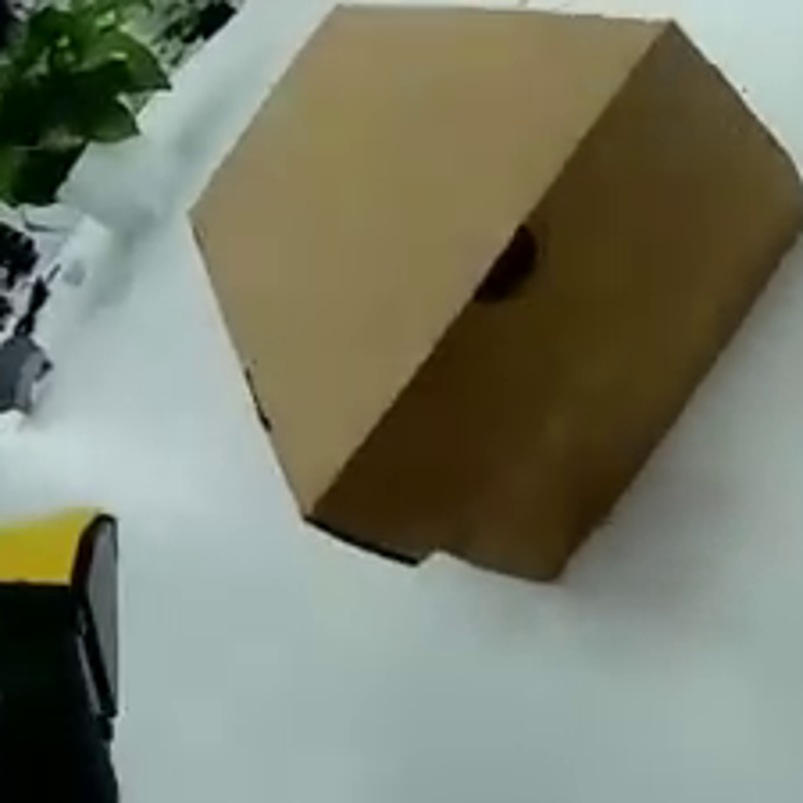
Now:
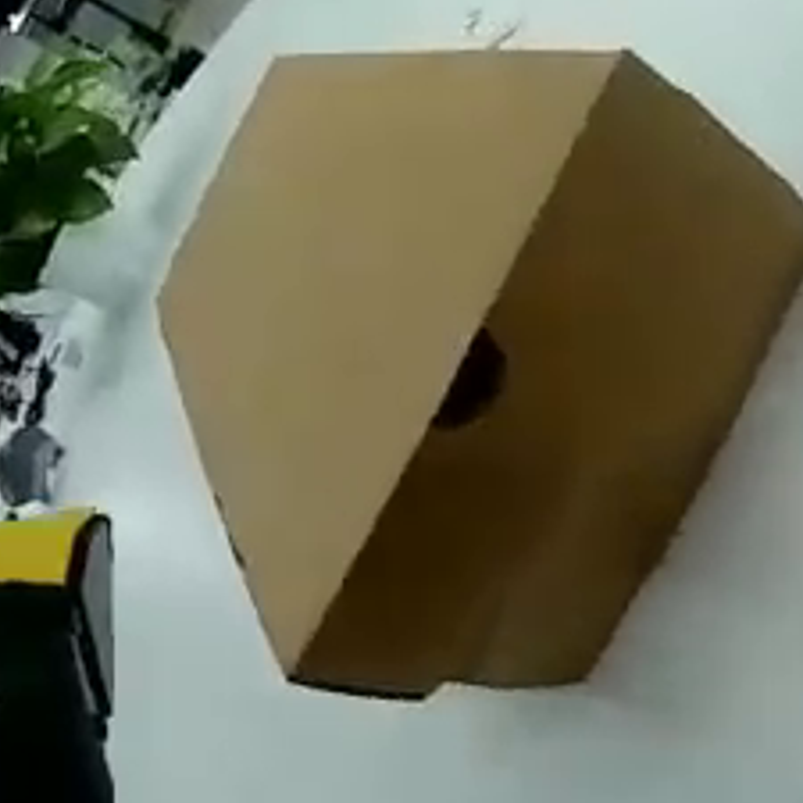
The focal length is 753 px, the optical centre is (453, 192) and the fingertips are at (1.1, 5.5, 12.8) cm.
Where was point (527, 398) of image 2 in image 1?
[540, 311]
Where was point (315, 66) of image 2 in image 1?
[373, 13]
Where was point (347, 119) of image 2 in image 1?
[402, 60]
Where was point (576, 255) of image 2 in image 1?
[599, 194]
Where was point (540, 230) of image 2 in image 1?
[572, 167]
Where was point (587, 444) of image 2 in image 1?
[580, 364]
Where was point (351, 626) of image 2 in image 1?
[363, 485]
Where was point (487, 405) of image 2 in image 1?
[518, 294]
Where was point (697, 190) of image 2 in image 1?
[712, 155]
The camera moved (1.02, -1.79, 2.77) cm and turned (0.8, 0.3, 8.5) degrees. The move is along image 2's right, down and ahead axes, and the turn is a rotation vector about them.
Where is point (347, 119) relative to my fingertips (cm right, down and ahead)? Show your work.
Same point in image 1: (402, 60)
Lens distortion: small
Corrected for the turn = (402, 60) rotated by (-0.8, -0.3, -8.5) degrees = (380, 80)
Shift in y = 80 - 119 = -39 px
Pixels from centre = 80 - 192 = -112 px
Depth = (focal length * move down - pixels from centre * move ahead) / shift = (753 * (-1.79) - (-112) * 2.77) / (-39) = (-1347.87 - (-310.24)) / (-39) = -1037.63 / (-39) = 26.6 cm
Right of the camera = (x - centre x) * depth / focal length = (347 - 453) * 26.6 / 753 = -3.7 cm
Down from the camera = (y - centre y) * depth / focal length = (119 - 192) * 26.6 / 753 = -2.6 cm
Offset = (right, down, depth) - fingertips = (-3.7, -2.6, 26.6) - (1.1, 5.5, 12.8) = (-4.8, -8.1, 13.8) cm
Would the fingertips close on that exact spot? no
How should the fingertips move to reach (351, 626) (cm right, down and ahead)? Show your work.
Same point in image 1: (363, 485)
Lens distortion: too large to triangulate
Depth ≈ 14.3 cm
Right of the camera ≈ -2.2 cm
Down from the camera ≈ 9.4 cm
Offset = (right, down, depth) - fingertips = (-2.2, 9.4, 14.3) - (1.1, 5.5, 12.8) = (-3.3, 3.9, 1.5) cm
Would the fingertips close on that exact spot? no
